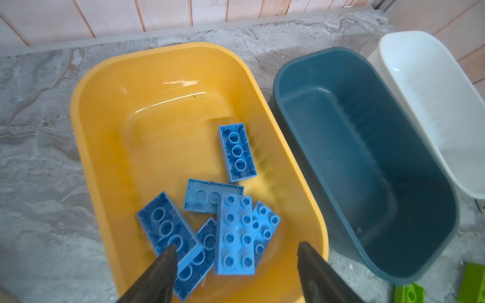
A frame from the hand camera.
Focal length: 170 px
Which is closer to the fingertips of the gripper in this image, the dark teal plastic tub @ (383,192) or the yellow tub @ (152,103)?
Answer: yellow tub
Looking from the gripper camera, is the blue brick @ (231,134) or the green lego @ (408,294) the one farther from the fingertips?
Answer: green lego
